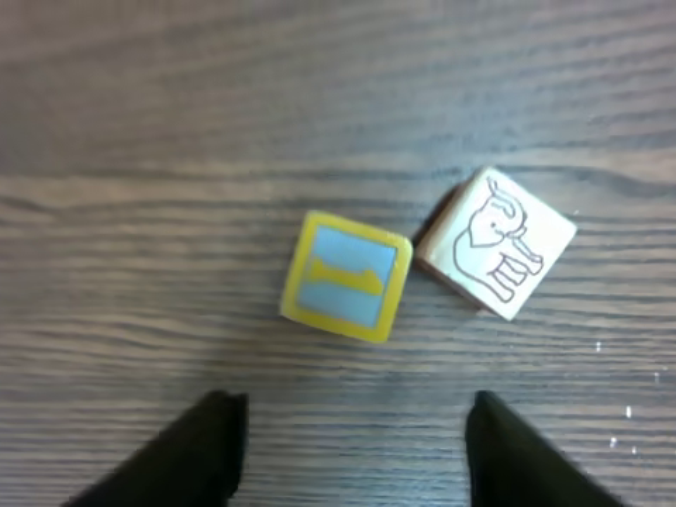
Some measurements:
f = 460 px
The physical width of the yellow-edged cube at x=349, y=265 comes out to 3 cm.
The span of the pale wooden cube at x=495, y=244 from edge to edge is 3 cm.
